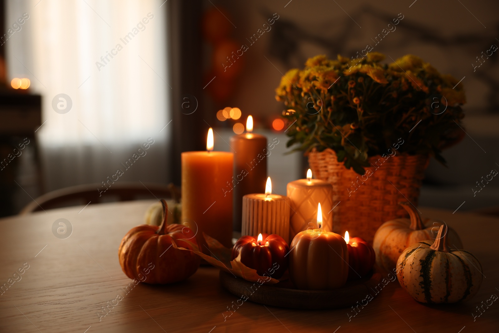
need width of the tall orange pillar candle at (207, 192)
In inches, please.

about 2.8 inches

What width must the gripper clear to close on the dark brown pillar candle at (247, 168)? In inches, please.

about 1.9 inches

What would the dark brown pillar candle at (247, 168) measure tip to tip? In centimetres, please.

about 17.0 centimetres

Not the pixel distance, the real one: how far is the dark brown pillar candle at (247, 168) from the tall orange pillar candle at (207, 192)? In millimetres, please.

about 84 millimetres

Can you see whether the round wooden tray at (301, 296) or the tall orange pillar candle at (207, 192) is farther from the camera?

the tall orange pillar candle

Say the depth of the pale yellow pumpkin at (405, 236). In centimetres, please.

about 85.6 centimetres

